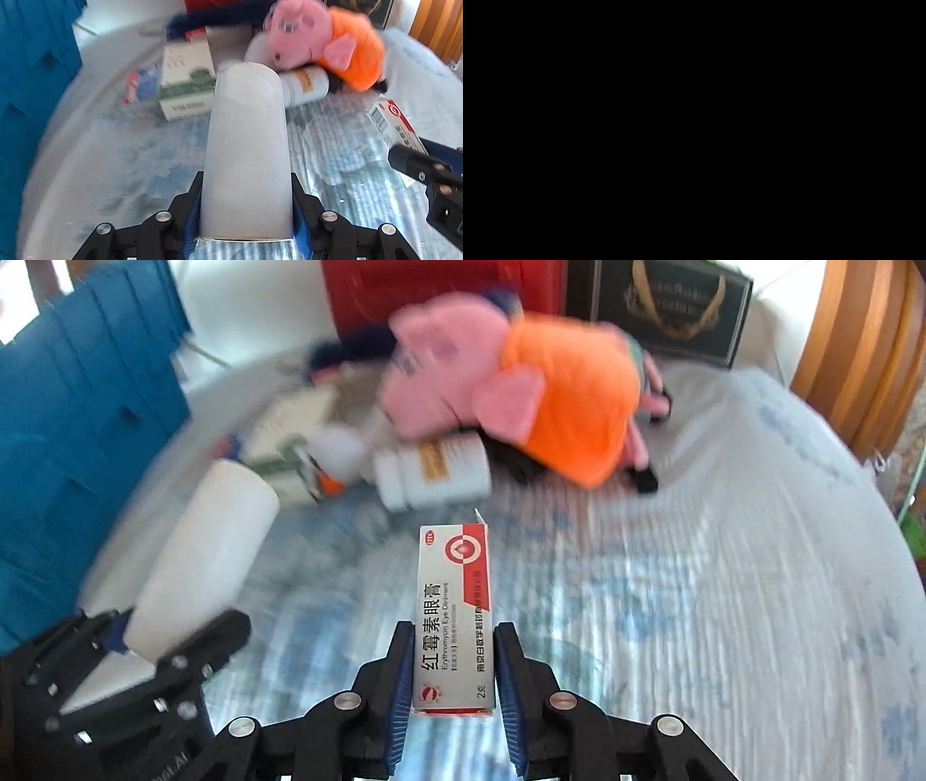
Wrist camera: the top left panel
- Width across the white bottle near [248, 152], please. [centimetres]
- Approx. 4.5 cm
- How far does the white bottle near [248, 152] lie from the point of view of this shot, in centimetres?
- Approx. 10.0 cm
